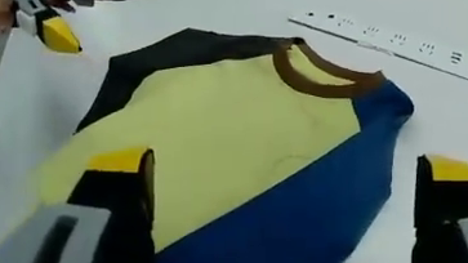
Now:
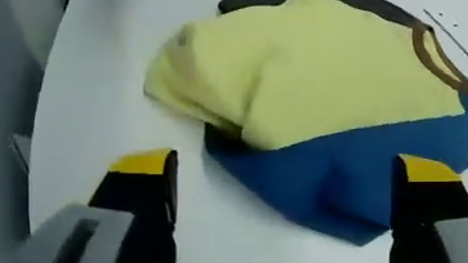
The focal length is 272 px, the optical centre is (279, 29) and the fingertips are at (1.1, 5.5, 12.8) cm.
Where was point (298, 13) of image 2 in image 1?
[146, 104]
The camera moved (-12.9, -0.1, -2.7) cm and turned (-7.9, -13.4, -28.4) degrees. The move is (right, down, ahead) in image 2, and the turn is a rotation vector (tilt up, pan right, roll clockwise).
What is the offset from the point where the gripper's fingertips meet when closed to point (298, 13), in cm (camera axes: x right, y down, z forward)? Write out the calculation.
Same point in image 1: (146, 104)
Lens distortion: too large to triangulate
Depth ≈ 31.7 cm
Right of the camera = (x - centre x) · depth / focal length = (298 - 279) · 31.7 / 272 = 2.2 cm
Down from the camera = (y - centre y) · depth / focal length = (13 - 29) · 31.7 / 272 = -1.9 cm
Offset = (right, down, depth) - fingertips = (2.2, -1.9, 31.7) - (1.1, 5.5, 12.8) = (1.1, -7.4, 18.9) cm
Would the fingertips close on that exact spot? no
